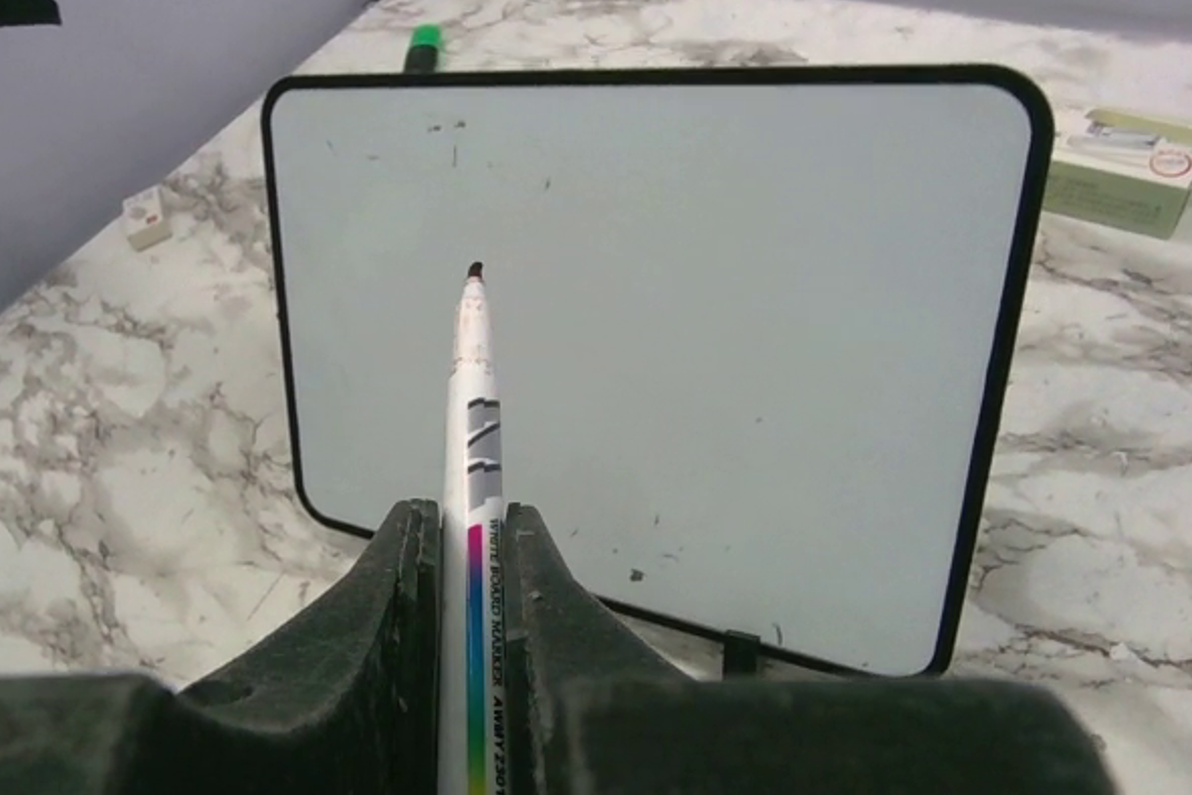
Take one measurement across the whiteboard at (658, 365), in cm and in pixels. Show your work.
Real span ~ 20.7 cm
Endpoints: (658, 71), (658, 618)
Span in the image = 618 - 71 = 547 px
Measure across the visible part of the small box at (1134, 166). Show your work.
Real span ~ 5.9 cm
Endpoints: (1123, 228), (1144, 113)
Span in the image = sqrt((1144 - 1123)**2 + (228 - 113)**2) = 117 px
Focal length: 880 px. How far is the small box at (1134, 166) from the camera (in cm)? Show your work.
Distance from the camera = focal length * real span / span in the image = 880 * 5.9 / 117 = 44.4 cm
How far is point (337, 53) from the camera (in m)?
0.791
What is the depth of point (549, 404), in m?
0.349
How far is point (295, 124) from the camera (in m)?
0.370
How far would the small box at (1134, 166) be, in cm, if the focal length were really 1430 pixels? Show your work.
Distance from the camera = focal length * real span / span in the image = 1430 * 5.9 / 117 = 72.1 cm
